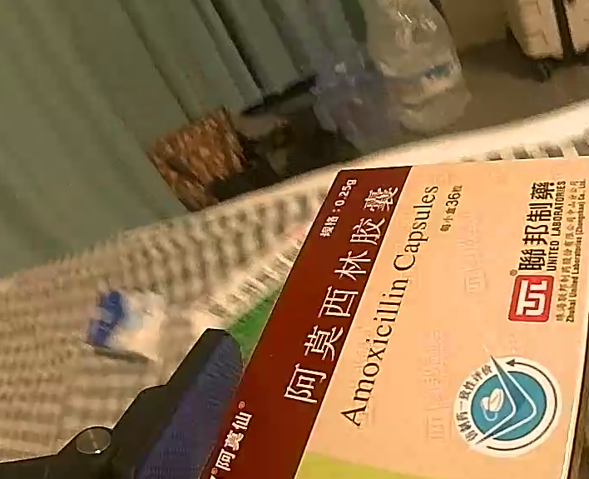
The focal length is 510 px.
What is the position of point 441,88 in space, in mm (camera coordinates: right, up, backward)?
(407, 427, -1368)

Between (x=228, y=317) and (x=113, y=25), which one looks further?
(x=113, y=25)

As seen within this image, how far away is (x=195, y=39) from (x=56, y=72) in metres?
0.808

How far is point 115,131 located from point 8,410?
1028 mm

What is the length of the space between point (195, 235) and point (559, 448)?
39.5 centimetres

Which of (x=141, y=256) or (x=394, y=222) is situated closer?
(x=394, y=222)

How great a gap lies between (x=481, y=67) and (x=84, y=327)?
1.537 metres

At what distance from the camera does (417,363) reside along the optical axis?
105 mm

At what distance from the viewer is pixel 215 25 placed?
1872 mm

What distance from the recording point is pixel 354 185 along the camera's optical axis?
0.483 feet

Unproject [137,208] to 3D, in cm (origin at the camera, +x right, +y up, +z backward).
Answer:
(-43.3, 7.6, -136.4)

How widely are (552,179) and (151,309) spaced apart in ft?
1.109

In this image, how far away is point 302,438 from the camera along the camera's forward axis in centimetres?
10.5

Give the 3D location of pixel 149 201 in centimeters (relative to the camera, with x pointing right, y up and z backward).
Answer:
(-41.5, 10.0, -141.6)

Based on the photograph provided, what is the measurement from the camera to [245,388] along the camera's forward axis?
121 millimetres

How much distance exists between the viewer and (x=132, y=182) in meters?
1.371

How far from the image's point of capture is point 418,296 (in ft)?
0.376

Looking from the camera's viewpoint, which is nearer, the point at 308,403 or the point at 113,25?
the point at 308,403

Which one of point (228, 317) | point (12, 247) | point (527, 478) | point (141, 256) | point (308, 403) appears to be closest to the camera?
point (527, 478)

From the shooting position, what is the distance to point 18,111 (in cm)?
103.1

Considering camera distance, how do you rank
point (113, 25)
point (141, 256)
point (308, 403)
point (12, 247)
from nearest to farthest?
point (308, 403), point (141, 256), point (12, 247), point (113, 25)

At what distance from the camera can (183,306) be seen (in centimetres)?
39.7
